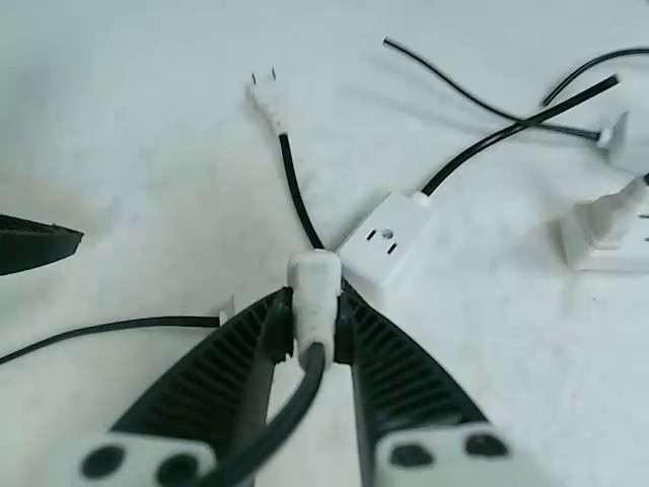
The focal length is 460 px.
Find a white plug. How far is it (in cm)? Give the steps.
Position in the image: (312, 285)
Edge pixels: (292, 308), (337, 308)
Size in pixels = 337 - 292 = 45 px
True size ≈ 1.2 cm
Distance = focal length · true size / size in pixels = 460 · 1.2 / 45 = 12.3 cm
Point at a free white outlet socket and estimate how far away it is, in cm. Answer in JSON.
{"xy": [390, 240], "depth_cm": 23.0}
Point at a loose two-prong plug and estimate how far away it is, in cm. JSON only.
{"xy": [266, 93], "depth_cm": 30.5}
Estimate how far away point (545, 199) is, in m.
0.251
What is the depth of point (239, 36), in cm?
33.1
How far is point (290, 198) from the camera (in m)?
0.268
